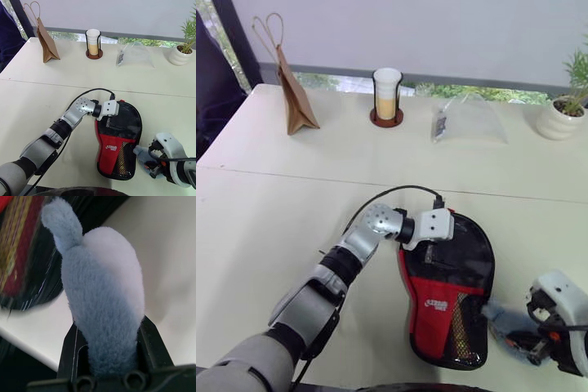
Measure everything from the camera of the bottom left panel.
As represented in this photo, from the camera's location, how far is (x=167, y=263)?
11.3cm

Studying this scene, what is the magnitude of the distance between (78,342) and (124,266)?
3.5 centimetres

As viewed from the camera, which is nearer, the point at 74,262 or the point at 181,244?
the point at 74,262

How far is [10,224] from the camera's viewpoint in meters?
0.122

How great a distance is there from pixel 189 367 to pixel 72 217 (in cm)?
6.8

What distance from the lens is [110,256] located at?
62mm

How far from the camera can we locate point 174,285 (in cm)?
11.5

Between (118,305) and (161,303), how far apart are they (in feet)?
0.237

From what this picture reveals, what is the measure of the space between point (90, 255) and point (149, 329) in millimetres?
40

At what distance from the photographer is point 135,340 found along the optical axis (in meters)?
0.061

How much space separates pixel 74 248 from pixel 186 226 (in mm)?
86

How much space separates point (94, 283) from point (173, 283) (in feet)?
0.262

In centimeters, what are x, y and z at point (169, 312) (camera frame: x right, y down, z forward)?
(5.1, 1.3, 11.7)

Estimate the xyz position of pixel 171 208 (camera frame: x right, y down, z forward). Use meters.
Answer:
(0.048, -0.056, 0.106)

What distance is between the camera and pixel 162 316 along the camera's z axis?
0.117m

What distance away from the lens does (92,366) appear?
2.41 inches

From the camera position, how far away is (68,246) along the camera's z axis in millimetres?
62

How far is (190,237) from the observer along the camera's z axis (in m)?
0.109

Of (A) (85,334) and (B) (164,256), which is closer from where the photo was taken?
(A) (85,334)

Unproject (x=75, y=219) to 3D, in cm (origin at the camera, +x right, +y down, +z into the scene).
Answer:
(-0.9, -2.9, 6.3)
